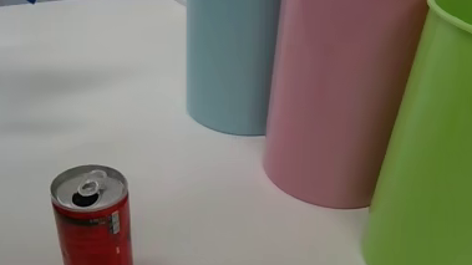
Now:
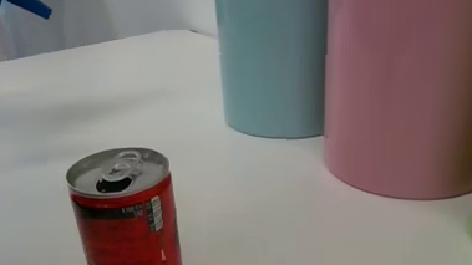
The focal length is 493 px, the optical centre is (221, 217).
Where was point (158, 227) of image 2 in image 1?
[116, 231]
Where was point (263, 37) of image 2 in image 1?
[223, 49]
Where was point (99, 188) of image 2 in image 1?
[74, 200]
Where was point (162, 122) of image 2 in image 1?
[130, 103]
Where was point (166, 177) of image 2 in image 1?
[124, 196]
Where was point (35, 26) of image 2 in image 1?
out of view
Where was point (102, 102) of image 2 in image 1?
[77, 72]
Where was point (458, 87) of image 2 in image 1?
[365, 129]
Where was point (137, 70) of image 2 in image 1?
[112, 38]
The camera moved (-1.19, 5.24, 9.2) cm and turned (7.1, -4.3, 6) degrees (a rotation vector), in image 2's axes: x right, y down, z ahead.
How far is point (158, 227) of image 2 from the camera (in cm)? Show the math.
Same point in image 1: (116, 231)
Lens distortion: small
With the camera's turn undone = (116, 231) rotated by (-7.1, 4.3, -6) degrees = (158, 301)
Disparity in y = 301 − 227 = 74 px
Pixels from centre = 301 − 217 = 84 px
Depth = (focal length × move down − pixels from centre × move ahead) ÷ disparity = (493 × 5.24 − 84 × 9.2) ÷ 74 = (2583.32 − 772.8) ÷ 74 = 1810.52 ÷ 74 = 24.5 cm
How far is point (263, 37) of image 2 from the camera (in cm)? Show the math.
Same point in image 1: (223, 49)
Lens distortion: small
With the camera's turn undone = (223, 49) rotated by (-7.1, 4.3, -6) degrees = (245, 113)
Disparity in y = 113 − 37 = 76 px
Pixels from centre = 113 − 217 = -104 px
Depth = (focal length × move down − pixels from centre × move ahead) ÷ disparity = (493 × 5.24 − (-104) × 9.2) ÷ 76 = (2583.32 − (-956.8)) ÷ 76 = 3540.12 ÷ 76 = 46.6 cm
